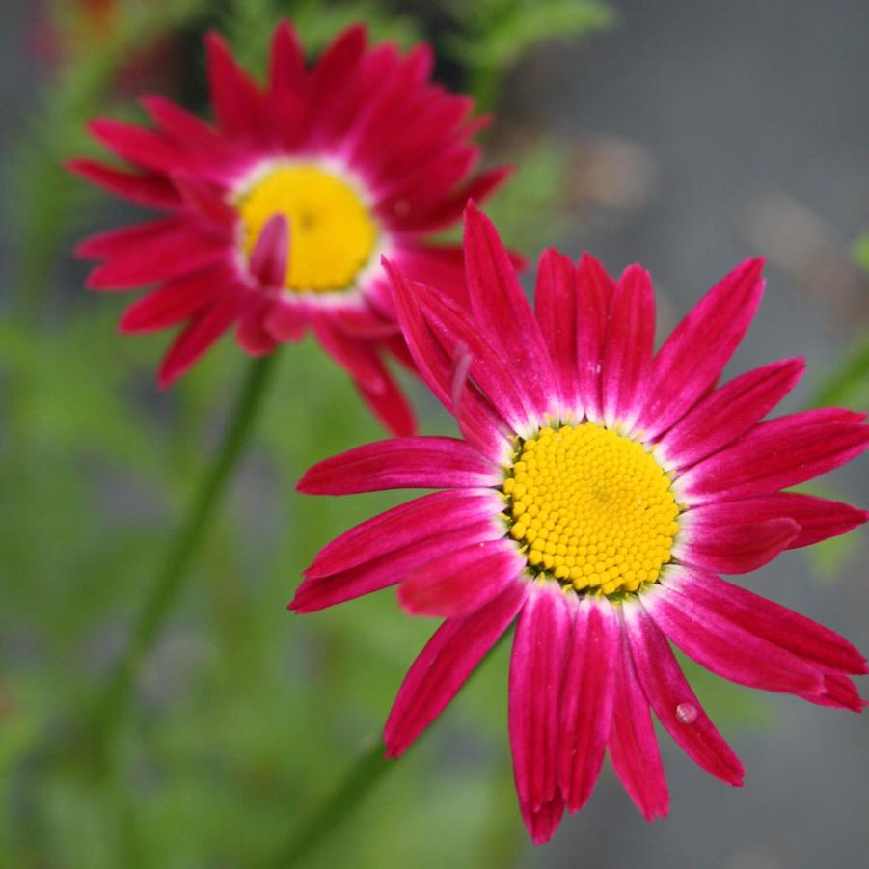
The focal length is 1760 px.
Quick check: width of the yellow disc floret at (x=590, y=509) (inches)?
0.7 inches
What's the actual width across the magenta petal at (x=538, y=692) (inches)?
0.2 inches
Quick check: width of the out-of-focus flower head at (x=293, y=204) (inches)?
2.3 inches
Which sits further from the lens, the out-of-focus flower head at (x=293, y=204) or the yellow disc floret at (x=590, y=509)?
The out-of-focus flower head
